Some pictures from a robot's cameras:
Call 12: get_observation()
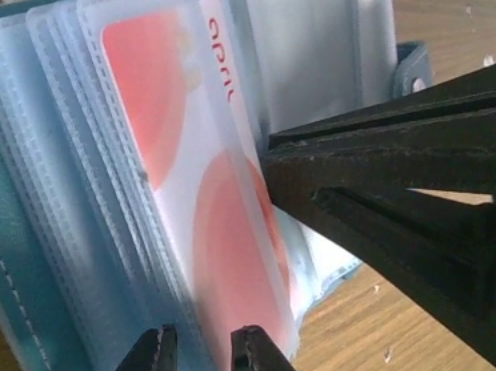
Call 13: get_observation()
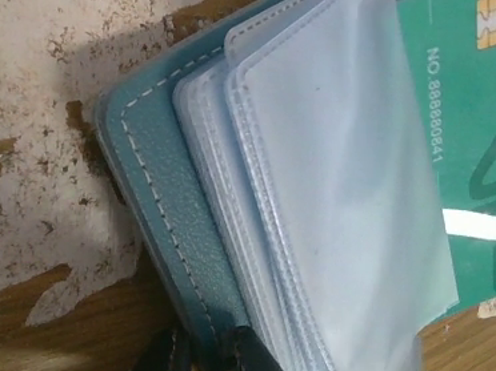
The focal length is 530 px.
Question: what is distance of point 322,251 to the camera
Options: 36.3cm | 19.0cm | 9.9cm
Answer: 9.9cm

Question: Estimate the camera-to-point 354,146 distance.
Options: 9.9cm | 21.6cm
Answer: 9.9cm

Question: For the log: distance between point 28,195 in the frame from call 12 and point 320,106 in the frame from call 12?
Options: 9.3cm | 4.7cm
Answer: 9.3cm

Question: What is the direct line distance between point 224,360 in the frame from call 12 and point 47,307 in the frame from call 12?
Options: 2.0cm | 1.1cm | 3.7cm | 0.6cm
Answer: 3.7cm

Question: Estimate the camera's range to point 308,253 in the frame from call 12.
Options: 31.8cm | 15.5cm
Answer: 15.5cm

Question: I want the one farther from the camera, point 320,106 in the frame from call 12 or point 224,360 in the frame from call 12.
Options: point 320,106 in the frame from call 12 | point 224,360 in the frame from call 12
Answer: point 320,106 in the frame from call 12

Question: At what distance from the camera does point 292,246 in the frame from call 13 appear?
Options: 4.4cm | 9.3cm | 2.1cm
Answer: 9.3cm

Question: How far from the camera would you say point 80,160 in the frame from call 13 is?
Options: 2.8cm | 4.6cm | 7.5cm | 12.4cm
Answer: 7.5cm

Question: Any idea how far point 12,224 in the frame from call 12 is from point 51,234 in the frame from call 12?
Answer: 0.7cm

